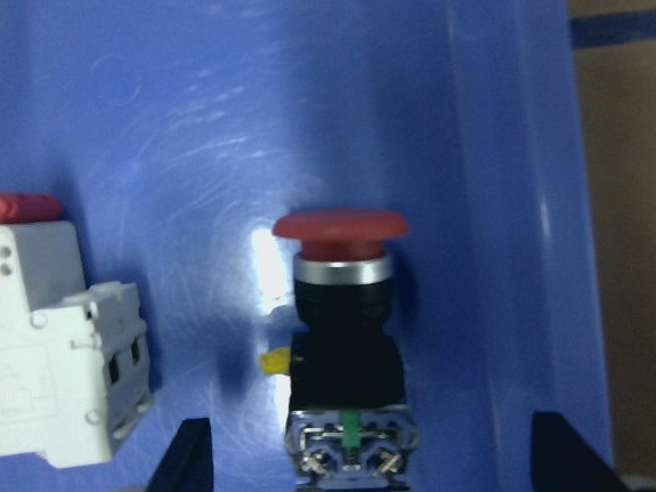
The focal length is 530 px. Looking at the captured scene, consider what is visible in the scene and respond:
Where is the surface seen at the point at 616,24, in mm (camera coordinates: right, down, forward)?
(95, -73, 173)

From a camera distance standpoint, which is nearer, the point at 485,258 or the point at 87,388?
the point at 87,388

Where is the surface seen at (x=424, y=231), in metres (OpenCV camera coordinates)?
(0.032, -0.005, 0.176)

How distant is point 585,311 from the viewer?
0.178 m

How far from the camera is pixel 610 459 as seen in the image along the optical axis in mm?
178

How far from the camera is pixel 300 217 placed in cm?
15.3

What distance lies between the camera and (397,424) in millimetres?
151

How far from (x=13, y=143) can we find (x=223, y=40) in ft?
0.251

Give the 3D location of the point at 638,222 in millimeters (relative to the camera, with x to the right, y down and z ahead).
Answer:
(104, -8, 178)

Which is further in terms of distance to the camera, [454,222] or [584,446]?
[454,222]

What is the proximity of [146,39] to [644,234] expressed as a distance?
6.96 inches

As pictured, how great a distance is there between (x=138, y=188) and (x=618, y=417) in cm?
18.0

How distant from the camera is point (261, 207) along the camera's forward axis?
0.175 m

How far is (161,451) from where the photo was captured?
0.596 ft

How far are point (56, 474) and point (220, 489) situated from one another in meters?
0.057

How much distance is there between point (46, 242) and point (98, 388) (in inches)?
1.78

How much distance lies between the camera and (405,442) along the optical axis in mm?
152

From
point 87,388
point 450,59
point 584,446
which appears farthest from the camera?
point 450,59

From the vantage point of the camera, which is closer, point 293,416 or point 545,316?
point 293,416

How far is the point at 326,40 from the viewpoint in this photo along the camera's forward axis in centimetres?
17.1

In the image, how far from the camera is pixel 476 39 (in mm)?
169

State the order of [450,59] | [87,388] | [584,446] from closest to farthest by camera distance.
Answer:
[584,446] < [87,388] < [450,59]

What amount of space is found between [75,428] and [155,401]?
3.5 cm
